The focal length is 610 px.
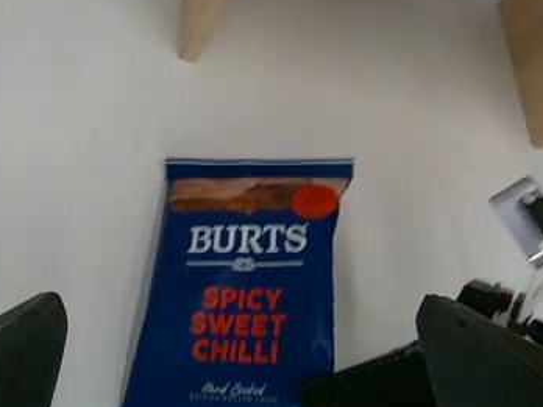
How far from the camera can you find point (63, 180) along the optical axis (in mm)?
416

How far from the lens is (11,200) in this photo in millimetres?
396

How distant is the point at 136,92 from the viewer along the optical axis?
1.547 feet

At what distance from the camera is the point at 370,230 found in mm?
510

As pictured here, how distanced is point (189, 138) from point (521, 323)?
0.282 meters

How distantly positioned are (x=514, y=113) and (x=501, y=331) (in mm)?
593

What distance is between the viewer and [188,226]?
0.409 meters

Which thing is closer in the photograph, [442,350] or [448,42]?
[442,350]

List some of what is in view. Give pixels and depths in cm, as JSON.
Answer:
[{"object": "bag", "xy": [239, 298], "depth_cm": 38.1}]

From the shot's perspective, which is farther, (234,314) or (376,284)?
(376,284)

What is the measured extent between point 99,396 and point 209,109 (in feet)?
0.785

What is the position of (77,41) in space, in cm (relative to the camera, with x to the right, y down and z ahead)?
(-15.0, -12.5, 46.9)

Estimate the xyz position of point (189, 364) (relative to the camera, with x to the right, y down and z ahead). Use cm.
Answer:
(-5.0, 9.8, 36.7)

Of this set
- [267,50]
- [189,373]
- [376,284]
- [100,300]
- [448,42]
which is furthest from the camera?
[448,42]

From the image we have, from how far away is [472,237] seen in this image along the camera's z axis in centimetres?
55.5

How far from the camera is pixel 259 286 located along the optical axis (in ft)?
1.255

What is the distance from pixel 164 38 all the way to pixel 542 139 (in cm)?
39.9

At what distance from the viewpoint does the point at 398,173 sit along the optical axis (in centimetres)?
55.1
